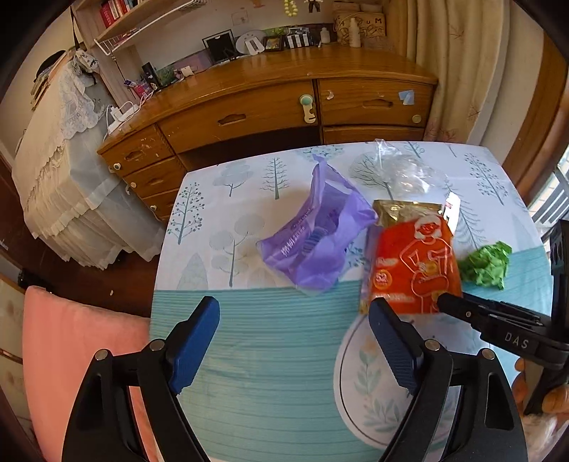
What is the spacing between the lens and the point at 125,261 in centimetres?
119.7

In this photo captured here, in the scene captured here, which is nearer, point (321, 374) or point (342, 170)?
point (321, 374)

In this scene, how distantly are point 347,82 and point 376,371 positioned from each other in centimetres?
61.0

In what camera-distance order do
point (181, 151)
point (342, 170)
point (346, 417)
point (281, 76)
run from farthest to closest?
point (181, 151) > point (281, 76) > point (342, 170) > point (346, 417)

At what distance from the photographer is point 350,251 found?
0.259 meters

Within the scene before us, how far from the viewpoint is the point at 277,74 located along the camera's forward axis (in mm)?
459

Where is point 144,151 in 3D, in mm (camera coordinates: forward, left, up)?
(617, 542, 336)

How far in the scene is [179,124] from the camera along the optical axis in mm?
550

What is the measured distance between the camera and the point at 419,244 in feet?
0.692

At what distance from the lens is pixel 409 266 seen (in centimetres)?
21.0

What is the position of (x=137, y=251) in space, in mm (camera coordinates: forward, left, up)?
(1016, 875, -51)

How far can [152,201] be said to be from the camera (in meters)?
0.879

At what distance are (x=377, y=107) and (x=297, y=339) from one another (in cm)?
60.3

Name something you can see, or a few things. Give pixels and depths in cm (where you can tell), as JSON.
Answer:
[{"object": "table", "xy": [256, 341], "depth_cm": 22.8}, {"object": "big wooden desk", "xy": [270, 103], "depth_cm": 51.1}, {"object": "pink cushion", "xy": [68, 341]}]

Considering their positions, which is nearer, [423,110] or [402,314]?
[402,314]

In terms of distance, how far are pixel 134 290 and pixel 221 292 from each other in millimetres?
1228

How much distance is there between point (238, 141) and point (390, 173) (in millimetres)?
532

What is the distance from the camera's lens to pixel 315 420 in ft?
0.569
